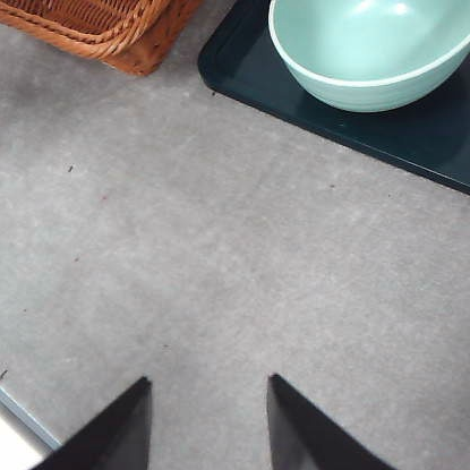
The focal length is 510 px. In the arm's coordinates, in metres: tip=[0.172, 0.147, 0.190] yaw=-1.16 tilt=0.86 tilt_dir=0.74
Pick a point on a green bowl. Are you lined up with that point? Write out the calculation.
Green bowl: at (374, 51)
Where the gripper would land if lowered straight down: (320, 455)
Offset right in the picture ≈ 0.058 m
Offset up in the picture ≈ 0.251 m
Picture right, in the arm's axes = (cos(yaw), sin(yaw)) = (cos(-1.16), sin(-1.16)) = (0.399, -0.917)
Picture up, in the arm's axes = (-sin(yaw), cos(yaw)) = (0.917, 0.399)
Move = offset right * picture right + offset up * picture up = 0.058 * (0.399, -0.917) + 0.251 * (0.917, 0.399) = (0.253, 0.047) m
Target = tip + move = (0.172, 0.147) + (0.253, 0.047) = (0.425, 0.194) m
Distance to move = sqrt(0.253^2 + 0.047^2) = 0.257 m
Lined up (within 0.02 m)? 0.257 >= 0.02, so no
